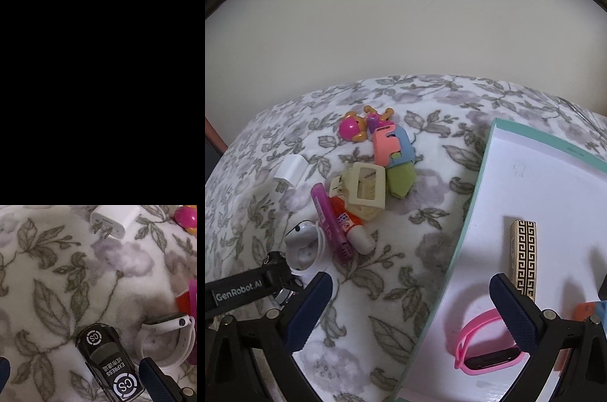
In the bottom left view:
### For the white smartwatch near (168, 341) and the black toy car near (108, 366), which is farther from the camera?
That's the white smartwatch.

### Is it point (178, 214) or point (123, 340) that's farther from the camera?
That's point (178, 214).

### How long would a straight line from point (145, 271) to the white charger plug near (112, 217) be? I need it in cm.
Close to 6 centimeters.

